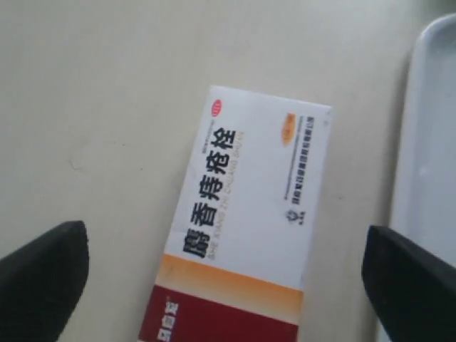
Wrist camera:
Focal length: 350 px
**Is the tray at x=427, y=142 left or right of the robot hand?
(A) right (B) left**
(A)

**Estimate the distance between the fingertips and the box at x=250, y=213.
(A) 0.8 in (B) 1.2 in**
(A)

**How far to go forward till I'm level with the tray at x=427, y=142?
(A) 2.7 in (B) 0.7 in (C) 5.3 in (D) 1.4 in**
(A)

